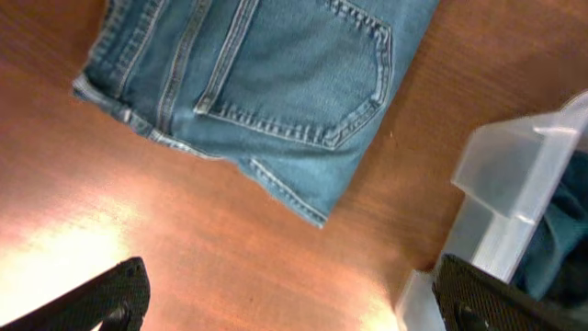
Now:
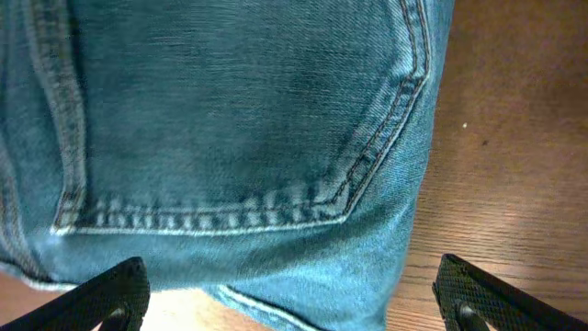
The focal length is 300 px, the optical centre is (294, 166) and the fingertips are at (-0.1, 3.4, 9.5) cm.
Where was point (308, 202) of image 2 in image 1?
[321, 136]
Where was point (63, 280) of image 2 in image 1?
[180, 137]
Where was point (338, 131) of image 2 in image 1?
[343, 112]
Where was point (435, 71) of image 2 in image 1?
[386, 103]
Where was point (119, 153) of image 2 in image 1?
[245, 86]
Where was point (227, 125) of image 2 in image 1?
[301, 92]
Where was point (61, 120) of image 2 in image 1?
[220, 61]
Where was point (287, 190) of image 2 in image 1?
[314, 128]
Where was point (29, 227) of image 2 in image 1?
[177, 104]
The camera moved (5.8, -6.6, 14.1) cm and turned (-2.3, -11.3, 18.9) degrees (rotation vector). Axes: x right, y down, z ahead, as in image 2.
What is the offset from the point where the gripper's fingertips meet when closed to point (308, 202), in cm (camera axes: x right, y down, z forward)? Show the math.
In image 1: (321, 136)
Lens distortion: small
Without the rotation = (321, 136) rotated by (2.3, 11.3, -18.9) degrees = (368, 105)
Disparity in y = 105 - 202 = -97 px
Pixels from centre = 105 - 166 = -61 px
Depth = (focal length · move down - pixels from centre · move ahead) / disparity = (300 · (-6.6) - (-61) · 14.1) / (-97) = (-1980 - (-860.1)) / (-97) = -1119.9 / (-97) = 11.5 cm
Right of the camera = (x - centre x) · depth / focal length = (308 - 294) · 11.5 / 300 = 0.5 cm
Down from the camera = (y - centre y) · depth / focal length = (202 - 166) · 11.5 / 300 = 1.4 cm
Offset = (right, down, depth) - fingertips = (0.5, 1.4, 11.5) - (-0.1, 3.4, 9.5) = (0.6, -2.0, 2.0) cm
Between the fingers? no
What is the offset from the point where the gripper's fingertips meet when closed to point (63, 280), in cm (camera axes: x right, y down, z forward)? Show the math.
In image 1: (180, 137)
Lens distortion: small
Without the rotation = (180, 137) rotated by (2.3, 11.3, -18.9) degrees = (238, 154)
Disparity in x = 238 - 63 = 175 px
Pixels from centre = 238 - 294 = -56 px
Depth = (focal length · move right - pixels from centre · move ahead) / disparity = (300 · 5.8 - (-56) · 14.1) / 175 = (1740 - (-789.6)) / 175 = 2529.6 / 175 = 14.5 cm
Right of the camera ≈ -11.3 cm
Down from the camera ≈ 5.6 cm
Offset = (right, down, depth) - fingertips = (-11.3, 5.6, 14.5) - (-0.1, 3.4, 9.5) = (-11.2, 2.2, 5.0) cm
Between the fingers? no
